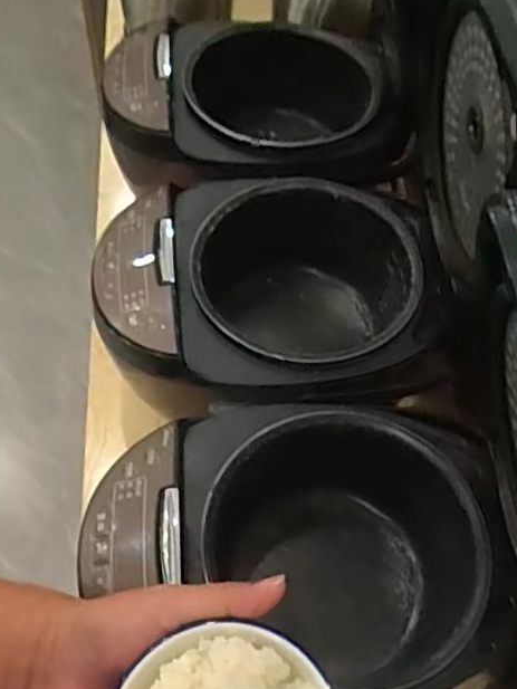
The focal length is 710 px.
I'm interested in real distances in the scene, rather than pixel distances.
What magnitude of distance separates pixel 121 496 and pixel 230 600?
17.2 cm

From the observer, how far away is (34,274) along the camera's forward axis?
5.887ft

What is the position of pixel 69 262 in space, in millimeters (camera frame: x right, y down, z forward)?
(-466, -199, 1776)

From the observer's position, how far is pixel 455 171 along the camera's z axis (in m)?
0.592

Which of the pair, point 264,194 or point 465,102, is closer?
point 465,102

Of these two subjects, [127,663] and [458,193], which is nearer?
[127,663]

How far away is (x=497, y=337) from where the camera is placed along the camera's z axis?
0.455 m

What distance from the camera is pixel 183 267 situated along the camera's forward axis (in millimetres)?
610

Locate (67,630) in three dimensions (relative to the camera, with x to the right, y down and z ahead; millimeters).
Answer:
(-102, 152, 365)

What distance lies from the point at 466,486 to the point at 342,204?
11.60 inches

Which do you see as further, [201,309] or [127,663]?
[201,309]

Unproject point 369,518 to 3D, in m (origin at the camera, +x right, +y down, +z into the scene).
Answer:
(0.097, 0.152, 0.606)

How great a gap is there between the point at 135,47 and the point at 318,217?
26.5cm

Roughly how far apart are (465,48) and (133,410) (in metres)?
0.442

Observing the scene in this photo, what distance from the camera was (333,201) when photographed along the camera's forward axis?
2.248ft

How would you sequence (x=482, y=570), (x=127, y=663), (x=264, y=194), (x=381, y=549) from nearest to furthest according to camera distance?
(x=127, y=663) < (x=482, y=570) < (x=381, y=549) < (x=264, y=194)

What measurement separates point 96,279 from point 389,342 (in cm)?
25.4

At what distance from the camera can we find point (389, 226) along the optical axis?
678 mm

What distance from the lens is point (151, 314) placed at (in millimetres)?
599

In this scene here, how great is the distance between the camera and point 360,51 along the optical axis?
830 millimetres

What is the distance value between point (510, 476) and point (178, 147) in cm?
46.3

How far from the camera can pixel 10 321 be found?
5.776ft

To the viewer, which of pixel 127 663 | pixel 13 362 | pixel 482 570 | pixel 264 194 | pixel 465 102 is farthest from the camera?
pixel 13 362
